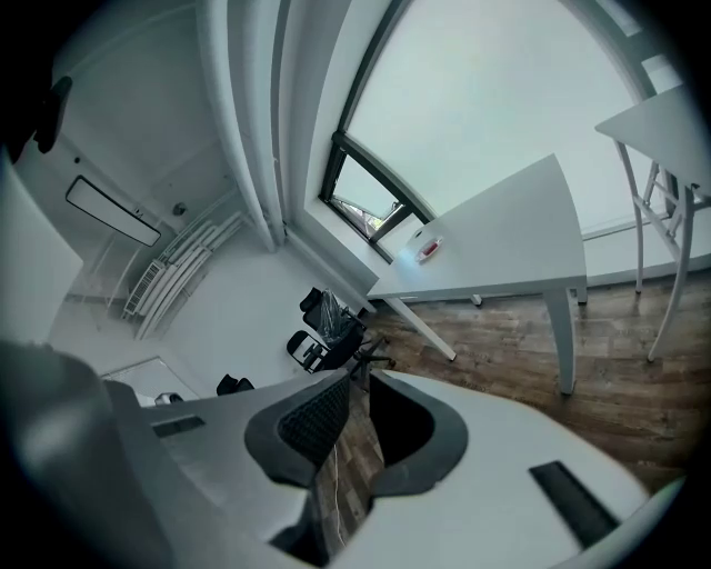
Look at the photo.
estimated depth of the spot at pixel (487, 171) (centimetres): 75.5
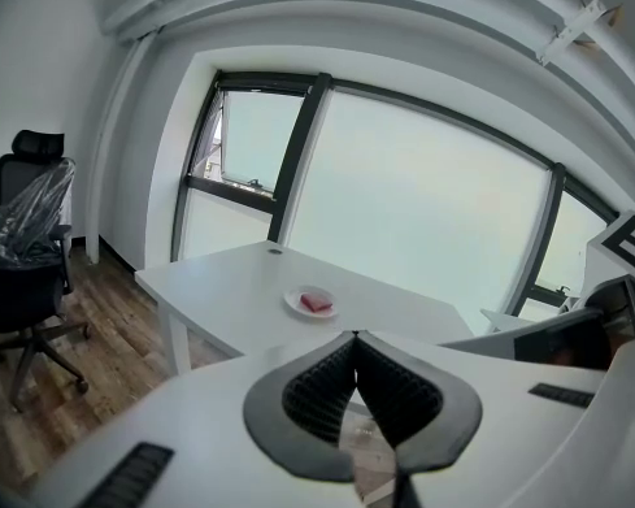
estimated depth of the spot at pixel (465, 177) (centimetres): 89.2
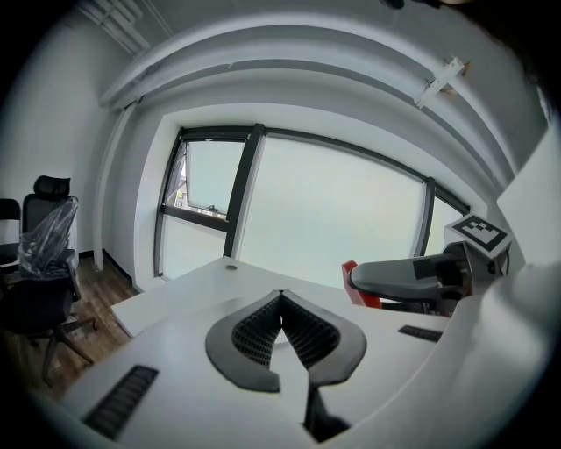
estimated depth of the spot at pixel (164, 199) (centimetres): 110.3
